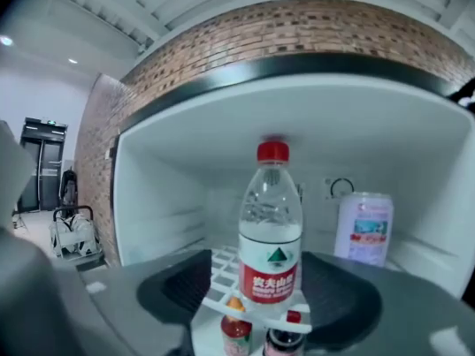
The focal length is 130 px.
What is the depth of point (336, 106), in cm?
7.0
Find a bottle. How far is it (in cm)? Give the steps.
Location: (271, 208)
Edge pixels: (239, 227), (302, 227)
Apparent size = 302 − 239 = 63 px
Real size ≈ 5.6 cm
Distance from the camera = focal length × real size / apparent size = 130 × 5.6 / 63 = 11.6 cm
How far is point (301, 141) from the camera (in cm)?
13.3
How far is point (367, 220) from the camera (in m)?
0.08
